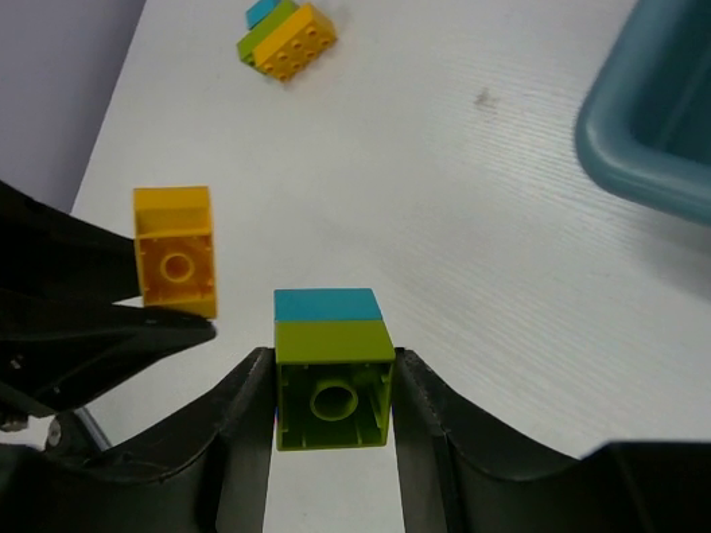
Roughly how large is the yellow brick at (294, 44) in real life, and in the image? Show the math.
Real span ≈ 6.5 cm
Edge pixels: (263, 72), (325, 18)
Span in pixels = sqrt((325 - 263)^2 + (72 - 18)^2) = 82 px
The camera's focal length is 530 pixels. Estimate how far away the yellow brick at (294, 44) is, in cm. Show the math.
Distance from the camera = focal length * real span / span in pixels = 530 * 6.5 / 82 = 42.0 cm
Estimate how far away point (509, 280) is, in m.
0.32
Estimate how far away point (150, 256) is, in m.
0.22
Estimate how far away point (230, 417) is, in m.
0.09
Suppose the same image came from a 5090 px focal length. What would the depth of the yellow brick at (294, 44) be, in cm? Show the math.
Distance from the camera = focal length * real span / span in pixels = 5090 * 6.5 / 82 = 403.5 cm
